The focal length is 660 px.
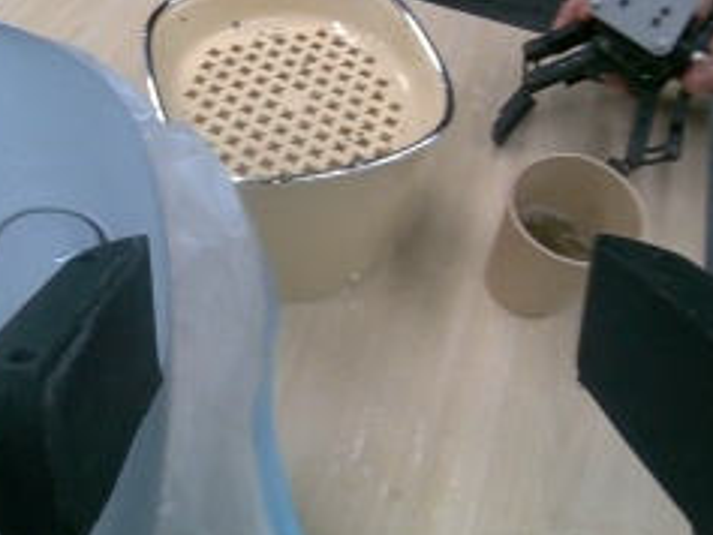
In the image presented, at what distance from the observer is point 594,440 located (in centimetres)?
37.6

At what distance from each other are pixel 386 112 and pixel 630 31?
0.516 feet

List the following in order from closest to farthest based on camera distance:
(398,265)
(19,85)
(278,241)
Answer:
(19,85)
(278,241)
(398,265)

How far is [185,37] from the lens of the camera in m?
0.349

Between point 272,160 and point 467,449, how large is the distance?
0.188 meters

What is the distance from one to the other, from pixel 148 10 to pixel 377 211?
319mm

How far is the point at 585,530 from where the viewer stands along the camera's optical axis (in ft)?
1.151

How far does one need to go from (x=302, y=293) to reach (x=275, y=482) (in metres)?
0.199

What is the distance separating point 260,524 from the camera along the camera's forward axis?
16.9 centimetres

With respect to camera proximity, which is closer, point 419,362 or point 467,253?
point 419,362

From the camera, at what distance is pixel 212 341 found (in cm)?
14.8

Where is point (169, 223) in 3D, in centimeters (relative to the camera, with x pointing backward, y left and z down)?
(-13.7, 4.0, -0.9)

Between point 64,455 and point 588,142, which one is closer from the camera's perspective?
point 64,455

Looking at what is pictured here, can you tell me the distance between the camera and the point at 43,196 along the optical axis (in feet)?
0.401

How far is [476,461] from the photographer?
1.187 ft

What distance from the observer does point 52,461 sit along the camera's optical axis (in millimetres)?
64

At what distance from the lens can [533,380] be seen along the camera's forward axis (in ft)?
1.278

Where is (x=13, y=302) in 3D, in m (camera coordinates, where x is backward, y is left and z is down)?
(-0.110, 0.060, 0.006)

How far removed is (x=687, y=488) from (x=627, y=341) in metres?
0.019

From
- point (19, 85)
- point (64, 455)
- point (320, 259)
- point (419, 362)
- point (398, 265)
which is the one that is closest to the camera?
point (64, 455)

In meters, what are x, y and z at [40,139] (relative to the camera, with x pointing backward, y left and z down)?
(-0.130, 0.066, -0.027)

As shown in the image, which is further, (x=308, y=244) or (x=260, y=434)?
(x=308, y=244)

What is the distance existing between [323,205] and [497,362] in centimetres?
15.4
